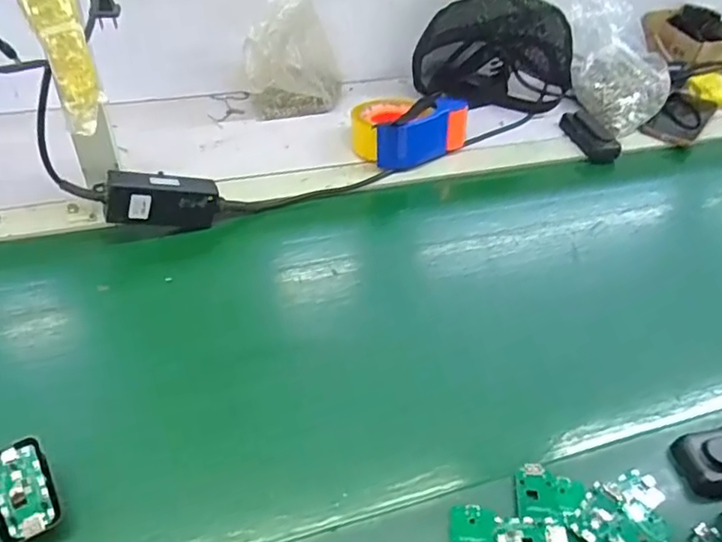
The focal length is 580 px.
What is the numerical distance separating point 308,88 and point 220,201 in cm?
27.9

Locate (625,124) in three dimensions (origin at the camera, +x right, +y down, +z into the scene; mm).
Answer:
(406, -224, 892)

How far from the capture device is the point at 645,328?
1.062 meters

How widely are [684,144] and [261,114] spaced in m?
0.622

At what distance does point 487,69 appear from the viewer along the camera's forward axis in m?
1.015

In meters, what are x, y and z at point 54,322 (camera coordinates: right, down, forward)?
(-0.347, 0.058, 0.658)

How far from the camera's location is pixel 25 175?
0.711 m

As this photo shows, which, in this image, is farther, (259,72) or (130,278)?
(259,72)

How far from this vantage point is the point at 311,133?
0.842 m

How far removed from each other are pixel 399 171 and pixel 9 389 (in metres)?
0.525

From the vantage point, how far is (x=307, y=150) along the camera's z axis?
80.9 cm

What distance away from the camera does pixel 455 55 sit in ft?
3.084

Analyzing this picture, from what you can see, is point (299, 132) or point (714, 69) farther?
point (714, 69)

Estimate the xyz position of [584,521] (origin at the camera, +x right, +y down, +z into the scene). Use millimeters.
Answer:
(168, 188, 437)

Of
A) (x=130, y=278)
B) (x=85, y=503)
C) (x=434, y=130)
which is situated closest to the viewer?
(x=85, y=503)

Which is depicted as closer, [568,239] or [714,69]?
[568,239]

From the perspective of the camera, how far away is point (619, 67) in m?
0.929

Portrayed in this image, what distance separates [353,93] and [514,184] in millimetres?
300

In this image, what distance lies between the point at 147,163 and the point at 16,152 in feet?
0.547

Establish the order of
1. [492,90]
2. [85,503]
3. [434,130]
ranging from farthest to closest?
[492,90]
[434,130]
[85,503]

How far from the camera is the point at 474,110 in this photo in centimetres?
90.8

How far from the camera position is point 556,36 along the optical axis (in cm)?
87.7

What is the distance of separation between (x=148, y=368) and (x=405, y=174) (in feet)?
1.344
